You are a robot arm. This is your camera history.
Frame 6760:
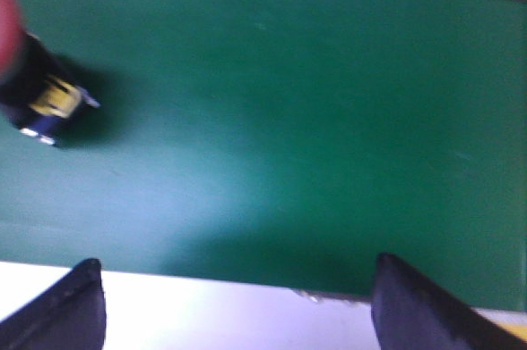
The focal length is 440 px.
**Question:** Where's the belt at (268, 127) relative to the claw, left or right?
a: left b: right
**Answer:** b

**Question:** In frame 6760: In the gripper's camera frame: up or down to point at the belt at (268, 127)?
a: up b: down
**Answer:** a

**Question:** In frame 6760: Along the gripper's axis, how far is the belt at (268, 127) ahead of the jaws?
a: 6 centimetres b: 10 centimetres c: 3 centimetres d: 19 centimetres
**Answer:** b

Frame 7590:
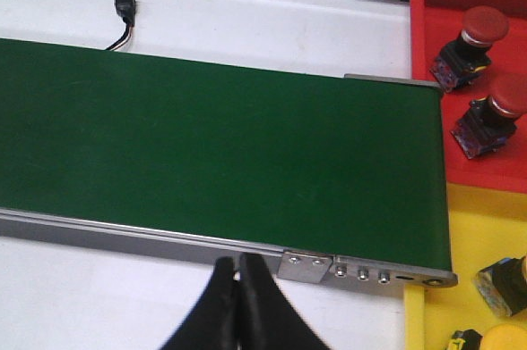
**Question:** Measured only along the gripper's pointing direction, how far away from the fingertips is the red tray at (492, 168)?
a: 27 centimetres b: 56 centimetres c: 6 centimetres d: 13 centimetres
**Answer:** a

